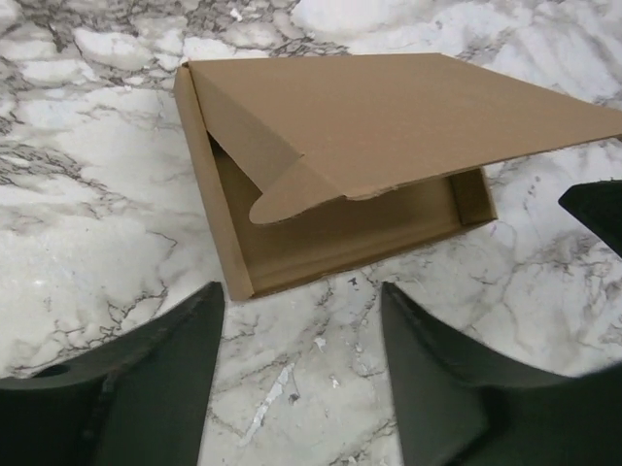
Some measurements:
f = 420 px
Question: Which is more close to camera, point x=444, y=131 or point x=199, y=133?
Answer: Point x=444, y=131 is the nearer one.

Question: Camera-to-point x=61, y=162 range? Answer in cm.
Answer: It's about 22.4 cm away.

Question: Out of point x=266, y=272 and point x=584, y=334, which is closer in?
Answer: The nearer one is point x=266, y=272.

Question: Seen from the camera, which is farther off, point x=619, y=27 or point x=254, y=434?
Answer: Point x=619, y=27 is farther.

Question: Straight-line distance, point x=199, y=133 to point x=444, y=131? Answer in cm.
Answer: Approximately 12.7 cm.

